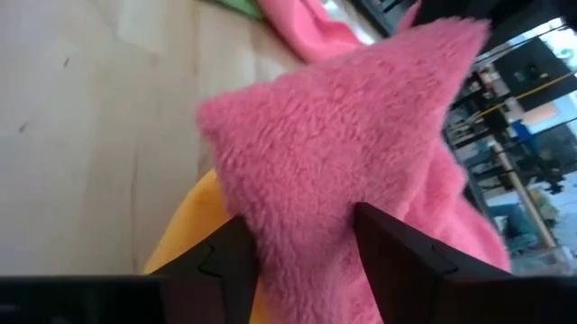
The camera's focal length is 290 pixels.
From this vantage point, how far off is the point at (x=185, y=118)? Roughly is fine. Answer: 15 cm.
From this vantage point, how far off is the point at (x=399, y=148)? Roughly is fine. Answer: 11 cm.
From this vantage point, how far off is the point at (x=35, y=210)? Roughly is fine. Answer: 9 cm.
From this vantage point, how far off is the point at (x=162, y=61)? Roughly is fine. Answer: 16 cm.
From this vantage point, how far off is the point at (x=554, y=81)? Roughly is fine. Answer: 221 cm.
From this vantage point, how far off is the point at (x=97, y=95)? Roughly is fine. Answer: 12 cm.
